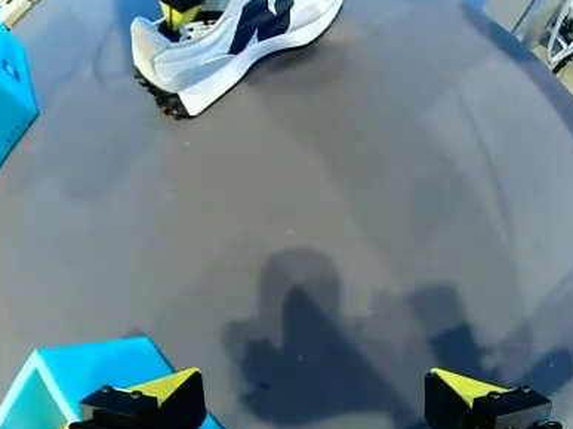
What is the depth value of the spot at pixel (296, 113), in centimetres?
31.5

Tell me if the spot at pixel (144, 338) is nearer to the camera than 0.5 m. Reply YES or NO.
YES

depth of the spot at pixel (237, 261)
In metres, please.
0.277

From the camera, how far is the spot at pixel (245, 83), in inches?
13.1

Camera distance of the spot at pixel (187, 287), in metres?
0.275

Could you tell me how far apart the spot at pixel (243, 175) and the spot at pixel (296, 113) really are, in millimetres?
86

